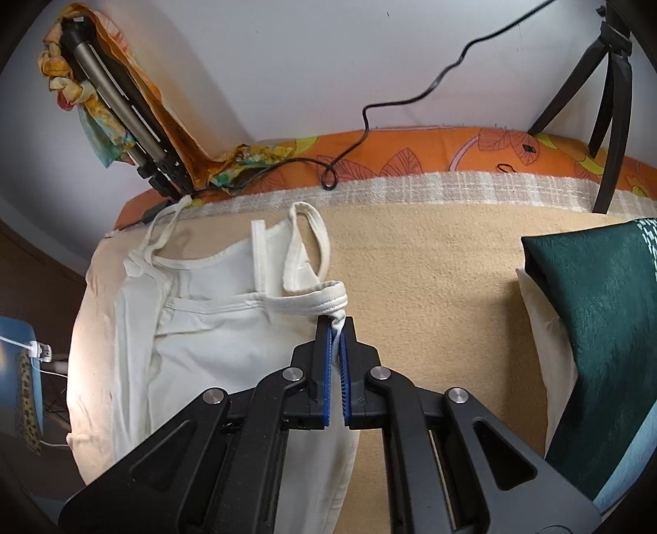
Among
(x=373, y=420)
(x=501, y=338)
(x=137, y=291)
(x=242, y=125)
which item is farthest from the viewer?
(x=242, y=125)

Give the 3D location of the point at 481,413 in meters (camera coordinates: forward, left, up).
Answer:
(0.053, -0.043, -0.044)

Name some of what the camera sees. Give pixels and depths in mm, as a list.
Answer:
- orange patterned sheet [411, 158]: 206 mm

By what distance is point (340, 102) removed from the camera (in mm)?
216

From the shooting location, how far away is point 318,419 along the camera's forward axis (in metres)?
0.063

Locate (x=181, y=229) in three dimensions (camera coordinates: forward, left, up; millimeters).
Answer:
(256, 175, 34)

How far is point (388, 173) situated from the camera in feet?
0.675

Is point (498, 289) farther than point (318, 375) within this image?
Yes

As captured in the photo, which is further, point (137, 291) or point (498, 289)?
point (137, 291)

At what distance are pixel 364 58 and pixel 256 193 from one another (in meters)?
0.167

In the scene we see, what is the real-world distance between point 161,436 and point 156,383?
19.0 centimetres

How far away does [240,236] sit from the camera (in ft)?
0.718

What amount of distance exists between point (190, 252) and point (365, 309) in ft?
0.613

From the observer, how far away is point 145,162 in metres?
0.238

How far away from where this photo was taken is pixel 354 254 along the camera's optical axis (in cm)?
17.8

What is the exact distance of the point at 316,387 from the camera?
0.073 meters

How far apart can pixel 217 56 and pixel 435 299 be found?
0.281 metres

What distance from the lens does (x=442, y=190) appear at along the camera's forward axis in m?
0.181
